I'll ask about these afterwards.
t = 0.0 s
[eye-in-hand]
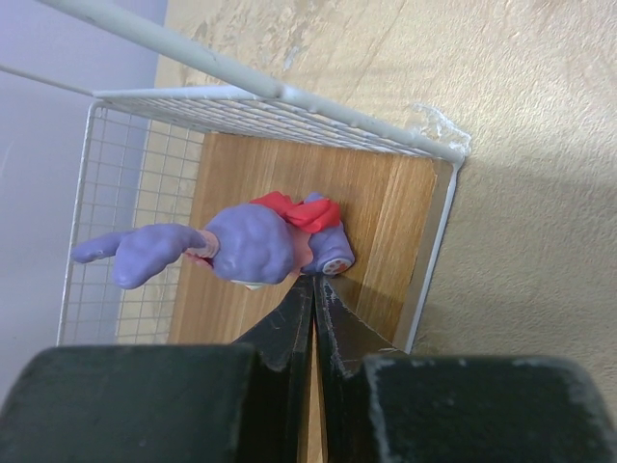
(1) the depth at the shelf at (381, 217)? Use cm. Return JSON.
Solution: {"result_cm": 14.2}
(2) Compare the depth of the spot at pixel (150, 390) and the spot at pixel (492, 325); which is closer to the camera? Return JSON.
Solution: {"result": "spot at pixel (150, 390)"}
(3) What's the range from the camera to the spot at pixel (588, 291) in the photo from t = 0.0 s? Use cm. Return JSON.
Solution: {"result_cm": 10.2}
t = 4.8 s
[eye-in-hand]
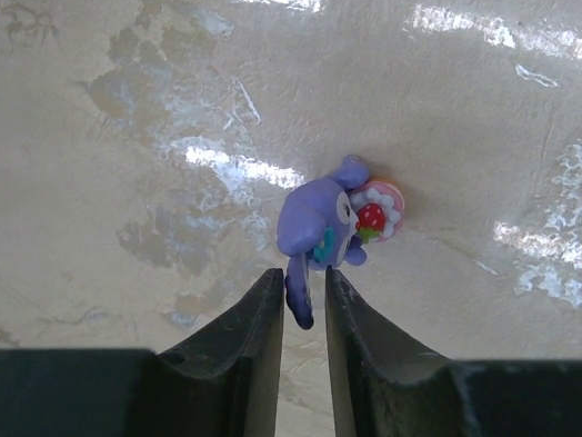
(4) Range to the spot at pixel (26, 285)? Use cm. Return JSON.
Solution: {"result_cm": 30.4}
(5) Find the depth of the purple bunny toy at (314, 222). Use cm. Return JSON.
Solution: {"result_cm": 15.3}
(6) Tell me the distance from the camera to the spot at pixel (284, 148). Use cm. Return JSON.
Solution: {"result_cm": 21.3}
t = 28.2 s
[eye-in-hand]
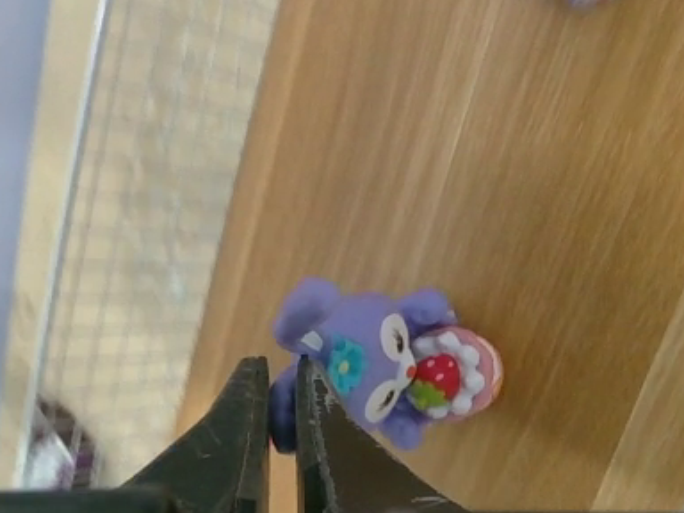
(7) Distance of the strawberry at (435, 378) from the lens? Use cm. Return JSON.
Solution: {"result_cm": 18.4}
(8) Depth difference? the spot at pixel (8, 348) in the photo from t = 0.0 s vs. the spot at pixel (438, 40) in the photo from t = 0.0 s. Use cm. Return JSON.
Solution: {"result_cm": 25.6}
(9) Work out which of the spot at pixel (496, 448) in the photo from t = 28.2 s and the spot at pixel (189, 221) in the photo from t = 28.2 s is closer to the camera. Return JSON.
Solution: {"result": "spot at pixel (496, 448) in the photo from t = 28.2 s"}
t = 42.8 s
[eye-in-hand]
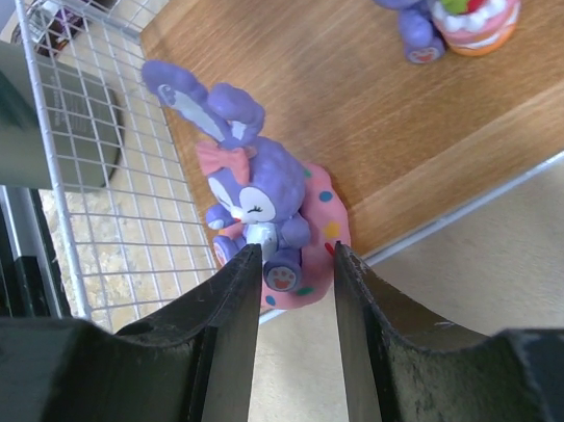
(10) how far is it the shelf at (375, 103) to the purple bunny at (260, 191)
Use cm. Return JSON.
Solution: {"result_cm": 6.5}
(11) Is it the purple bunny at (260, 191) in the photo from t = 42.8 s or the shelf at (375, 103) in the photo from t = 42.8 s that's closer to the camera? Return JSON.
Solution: {"result": "purple bunny"}
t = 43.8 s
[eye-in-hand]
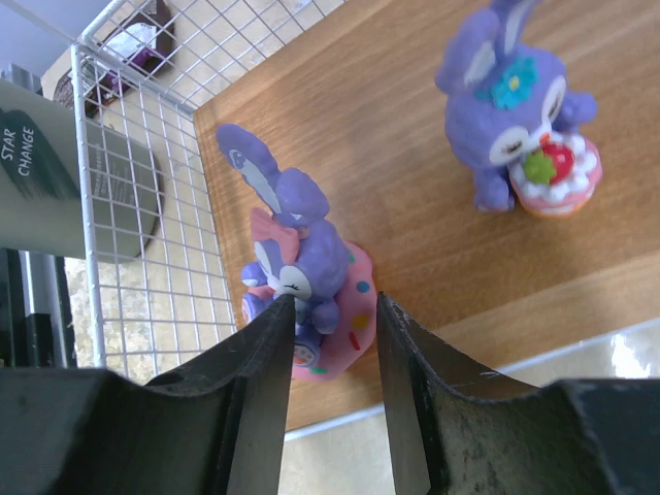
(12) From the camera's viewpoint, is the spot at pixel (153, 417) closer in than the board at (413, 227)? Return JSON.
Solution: {"result": true}
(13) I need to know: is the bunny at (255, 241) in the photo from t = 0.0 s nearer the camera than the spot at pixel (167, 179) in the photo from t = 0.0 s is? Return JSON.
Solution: {"result": true}
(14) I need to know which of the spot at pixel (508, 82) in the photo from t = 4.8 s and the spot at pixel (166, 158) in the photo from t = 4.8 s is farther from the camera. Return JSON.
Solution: {"result": "spot at pixel (166, 158) in the photo from t = 4.8 s"}
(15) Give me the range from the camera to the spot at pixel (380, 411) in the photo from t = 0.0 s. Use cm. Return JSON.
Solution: {"result_cm": 3.1}
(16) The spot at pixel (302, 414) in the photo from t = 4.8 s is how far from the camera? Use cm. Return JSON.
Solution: {"result_cm": 26.4}
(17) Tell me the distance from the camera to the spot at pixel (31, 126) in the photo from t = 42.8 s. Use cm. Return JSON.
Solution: {"result_cm": 23.0}
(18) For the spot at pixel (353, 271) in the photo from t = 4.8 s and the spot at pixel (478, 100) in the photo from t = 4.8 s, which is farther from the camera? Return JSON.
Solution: {"result": "spot at pixel (353, 271) in the photo from t = 4.8 s"}
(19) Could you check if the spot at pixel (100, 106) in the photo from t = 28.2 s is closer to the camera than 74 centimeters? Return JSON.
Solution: {"result": true}
